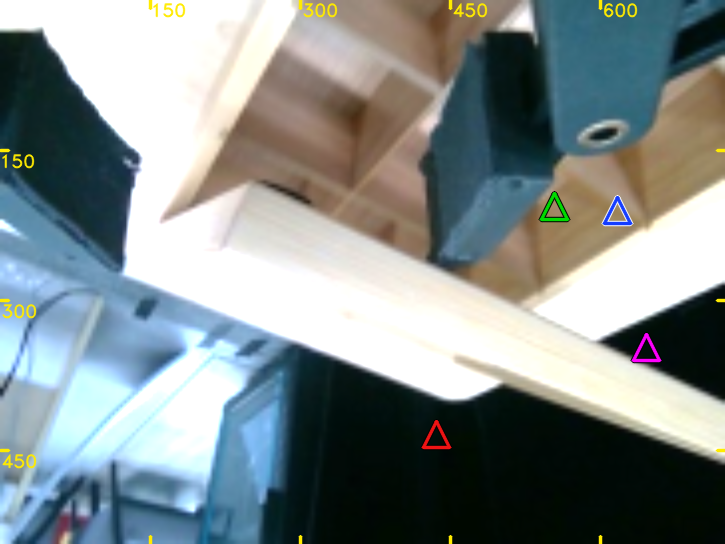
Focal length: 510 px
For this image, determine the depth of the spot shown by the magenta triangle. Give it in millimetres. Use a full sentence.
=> The spot shown by the magenta triangle lies at roughly 1163 millimetres from the camera.
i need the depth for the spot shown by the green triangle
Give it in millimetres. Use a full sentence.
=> The camera depth at the spot shown by the green triangle is 332 millimetres.
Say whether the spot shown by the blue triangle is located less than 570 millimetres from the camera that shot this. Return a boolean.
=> True
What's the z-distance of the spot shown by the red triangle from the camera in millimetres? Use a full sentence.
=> Relative to the camera, the spot shown by the red triangle sits at a depth of 1430 millimetres.
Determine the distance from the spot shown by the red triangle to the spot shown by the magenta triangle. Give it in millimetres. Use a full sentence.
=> The distance from the spot shown by the red triangle to the spot shown by the magenta triangle is 567 millimetres.
